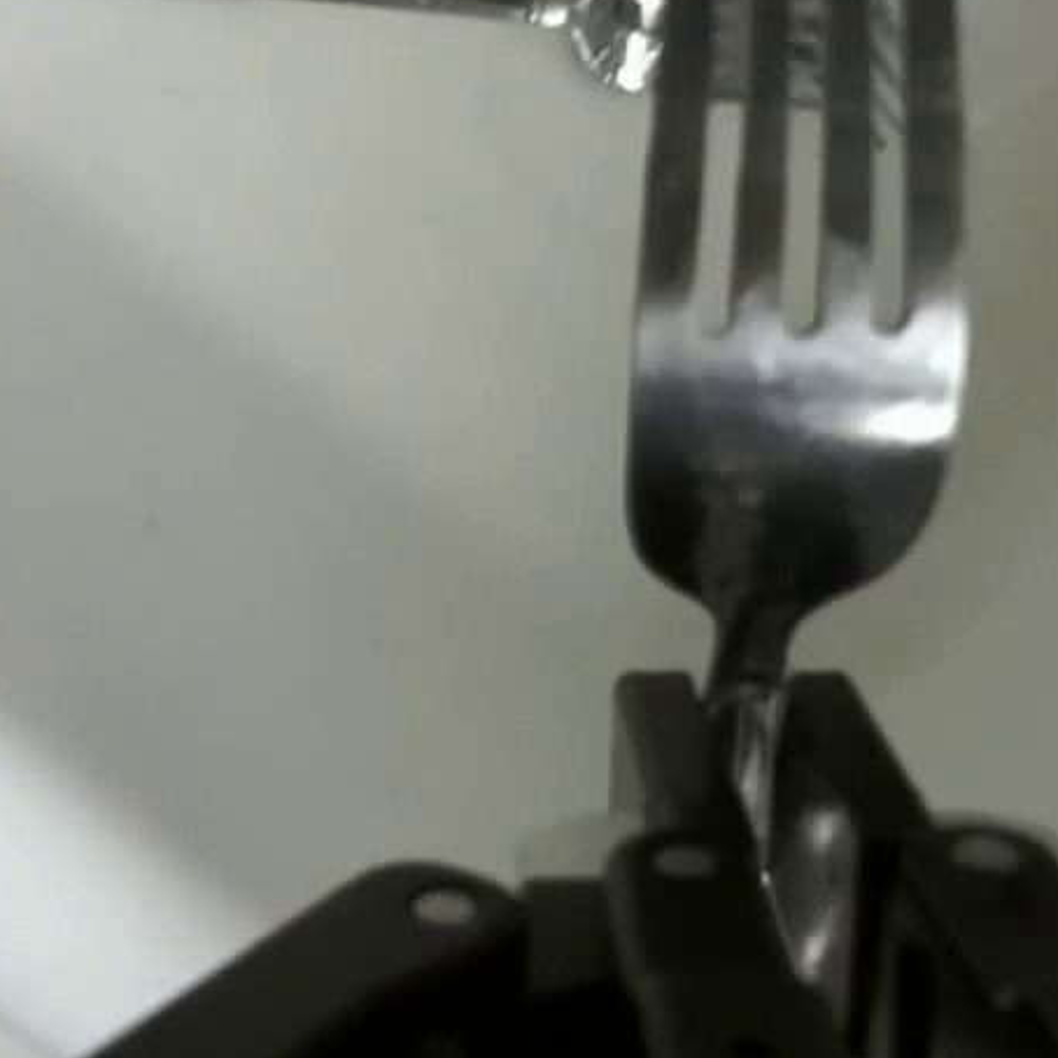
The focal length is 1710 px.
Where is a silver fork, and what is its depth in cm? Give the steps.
Location: (800, 346)
Opposite edges: (635, 346), (966, 364)
Apparent size = √((966 − 635)² + (364 − 346)²) = 331 px
Actual size ≈ 3.0 cm
Distance from the camera = focal length × actual size / apparent size = 1710 × 3.0 / 331 = 15.5 cm
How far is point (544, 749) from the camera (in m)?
0.38
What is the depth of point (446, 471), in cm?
41.5
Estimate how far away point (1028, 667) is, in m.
0.39
